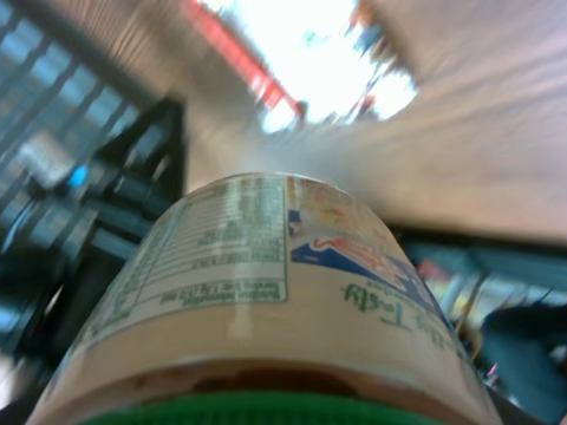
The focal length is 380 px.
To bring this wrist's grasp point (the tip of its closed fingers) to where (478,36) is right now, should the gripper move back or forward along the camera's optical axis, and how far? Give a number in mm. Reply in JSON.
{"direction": "forward", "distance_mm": 115}

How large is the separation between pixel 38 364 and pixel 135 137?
170mm

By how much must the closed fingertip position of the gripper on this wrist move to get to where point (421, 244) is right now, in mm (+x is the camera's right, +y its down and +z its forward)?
(159, 2, 345)

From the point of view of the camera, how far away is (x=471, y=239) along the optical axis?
0.40 m

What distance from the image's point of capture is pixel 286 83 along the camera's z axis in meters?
0.29

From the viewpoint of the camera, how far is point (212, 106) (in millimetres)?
471

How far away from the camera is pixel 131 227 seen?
0.28 m

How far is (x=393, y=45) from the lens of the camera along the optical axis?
244 mm

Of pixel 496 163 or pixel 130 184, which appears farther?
pixel 496 163

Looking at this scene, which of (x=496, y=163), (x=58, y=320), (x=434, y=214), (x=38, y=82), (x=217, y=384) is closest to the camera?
(x=217, y=384)

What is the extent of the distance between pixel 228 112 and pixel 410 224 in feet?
0.84

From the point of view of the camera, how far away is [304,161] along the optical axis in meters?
0.46

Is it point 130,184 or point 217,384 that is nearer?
point 217,384

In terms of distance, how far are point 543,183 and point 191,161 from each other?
22.72 inches

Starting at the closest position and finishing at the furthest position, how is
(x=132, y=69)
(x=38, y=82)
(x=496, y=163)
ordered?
(x=496, y=163) < (x=38, y=82) < (x=132, y=69)

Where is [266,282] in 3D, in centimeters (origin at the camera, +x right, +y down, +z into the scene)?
(-0.3, 1.1, 6.2)

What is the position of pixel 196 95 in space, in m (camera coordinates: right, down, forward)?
(-0.106, -0.143, 0.463)

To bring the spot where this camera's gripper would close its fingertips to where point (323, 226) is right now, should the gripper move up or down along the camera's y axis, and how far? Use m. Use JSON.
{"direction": "up", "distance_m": 0.032}

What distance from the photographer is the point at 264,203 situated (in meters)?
0.08

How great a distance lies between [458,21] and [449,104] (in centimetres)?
6.5

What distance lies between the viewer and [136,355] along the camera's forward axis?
0.05 metres

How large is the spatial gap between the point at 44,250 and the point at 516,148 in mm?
344

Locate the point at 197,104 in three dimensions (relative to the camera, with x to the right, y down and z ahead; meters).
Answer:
(-0.110, -0.138, 0.486)

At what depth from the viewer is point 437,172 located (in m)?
0.34

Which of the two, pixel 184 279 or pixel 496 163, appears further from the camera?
pixel 496 163

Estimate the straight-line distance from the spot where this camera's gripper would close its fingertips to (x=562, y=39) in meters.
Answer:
0.21

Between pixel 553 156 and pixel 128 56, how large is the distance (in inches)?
17.91
